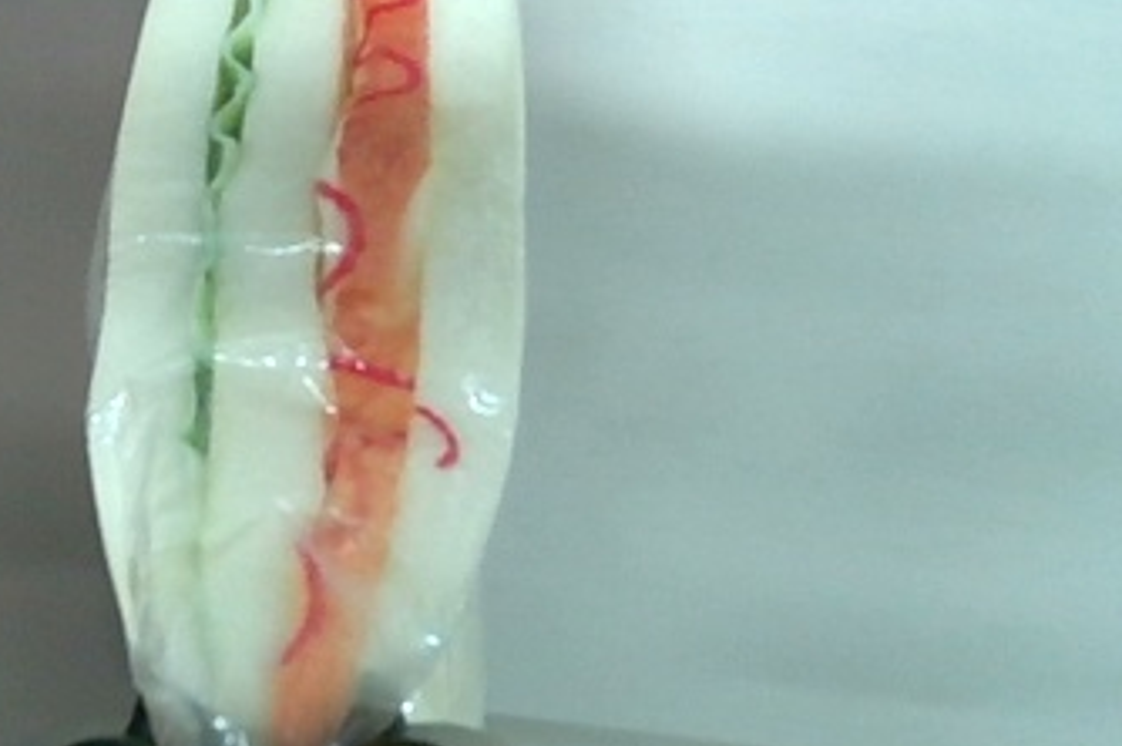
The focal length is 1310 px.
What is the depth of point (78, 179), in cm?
29.2
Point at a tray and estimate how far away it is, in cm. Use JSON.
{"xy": [985, 233], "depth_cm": 27.9}
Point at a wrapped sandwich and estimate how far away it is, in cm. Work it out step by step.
Location: (307, 401)
Edge pixels: (89, 445), (512, 445)
Size in the image = 512 - 89 = 423 px
True size ≈ 4.6 cm
Distance = focal length · true size / size in the image = 1310 · 4.6 / 423 = 14.2 cm
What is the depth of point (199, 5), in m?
0.172
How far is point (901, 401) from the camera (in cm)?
29.2
